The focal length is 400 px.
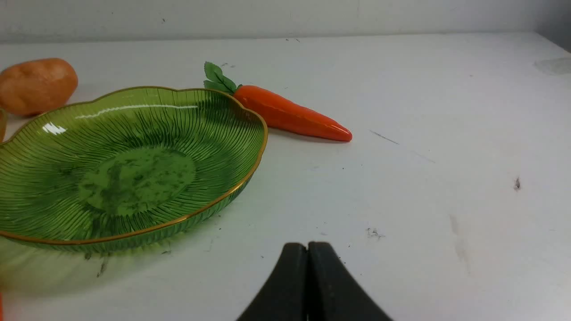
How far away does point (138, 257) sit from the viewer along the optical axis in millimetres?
286

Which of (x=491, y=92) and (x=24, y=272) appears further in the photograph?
(x=491, y=92)

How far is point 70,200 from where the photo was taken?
336mm

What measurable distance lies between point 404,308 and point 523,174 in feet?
0.654

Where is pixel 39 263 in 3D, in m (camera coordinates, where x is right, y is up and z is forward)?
(-0.171, -0.068, 0.282)

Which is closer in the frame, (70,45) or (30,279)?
(30,279)

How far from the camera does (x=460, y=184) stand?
36.1 centimetres

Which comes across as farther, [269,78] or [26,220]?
[269,78]

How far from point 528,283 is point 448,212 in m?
0.076

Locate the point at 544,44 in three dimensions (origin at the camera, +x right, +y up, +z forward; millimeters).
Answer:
(415, 193, 648)

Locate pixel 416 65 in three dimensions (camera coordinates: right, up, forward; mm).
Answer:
(186, 141, 575)

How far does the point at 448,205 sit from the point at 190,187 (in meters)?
0.219

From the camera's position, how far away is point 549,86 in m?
0.525

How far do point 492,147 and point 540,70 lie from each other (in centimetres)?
24.7

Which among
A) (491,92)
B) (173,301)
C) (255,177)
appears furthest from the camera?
(491,92)

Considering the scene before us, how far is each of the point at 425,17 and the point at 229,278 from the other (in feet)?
1.950

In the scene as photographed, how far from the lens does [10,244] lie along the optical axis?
295 millimetres

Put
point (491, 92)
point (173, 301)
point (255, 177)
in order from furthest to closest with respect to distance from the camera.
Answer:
point (491, 92)
point (255, 177)
point (173, 301)

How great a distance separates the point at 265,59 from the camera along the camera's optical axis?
59.1 cm

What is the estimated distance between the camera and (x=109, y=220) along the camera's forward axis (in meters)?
0.319

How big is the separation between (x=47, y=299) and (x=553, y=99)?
56.1 cm

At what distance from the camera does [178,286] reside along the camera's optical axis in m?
0.267

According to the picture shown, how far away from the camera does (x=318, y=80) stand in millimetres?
536
